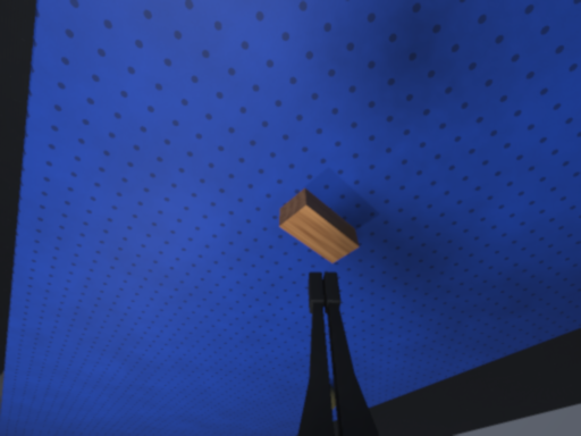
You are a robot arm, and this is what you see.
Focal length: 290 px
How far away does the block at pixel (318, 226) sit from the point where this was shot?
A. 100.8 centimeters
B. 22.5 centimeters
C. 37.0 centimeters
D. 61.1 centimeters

B

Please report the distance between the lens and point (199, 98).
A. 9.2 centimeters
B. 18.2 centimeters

B

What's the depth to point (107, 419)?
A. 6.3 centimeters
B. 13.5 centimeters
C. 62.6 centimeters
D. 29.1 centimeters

C

